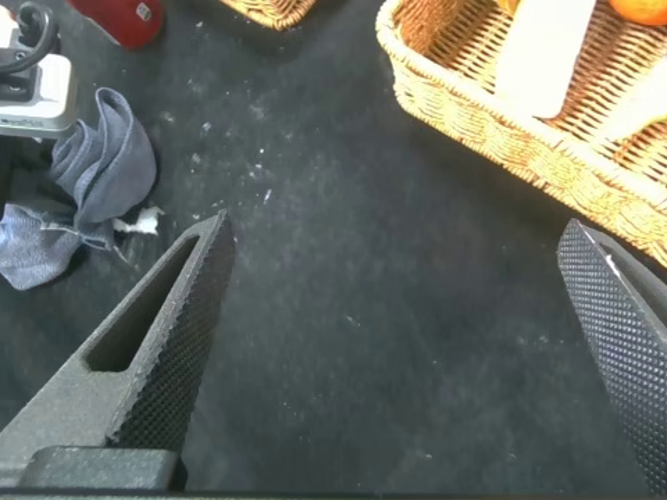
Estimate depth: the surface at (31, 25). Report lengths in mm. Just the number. 272
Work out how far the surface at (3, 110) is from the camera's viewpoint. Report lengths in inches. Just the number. 10.3
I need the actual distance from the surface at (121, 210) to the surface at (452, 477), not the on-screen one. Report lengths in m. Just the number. 0.307
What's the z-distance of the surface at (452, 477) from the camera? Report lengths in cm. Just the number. 25.2
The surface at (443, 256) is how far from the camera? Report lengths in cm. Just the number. 28.7
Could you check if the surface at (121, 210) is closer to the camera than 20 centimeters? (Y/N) N
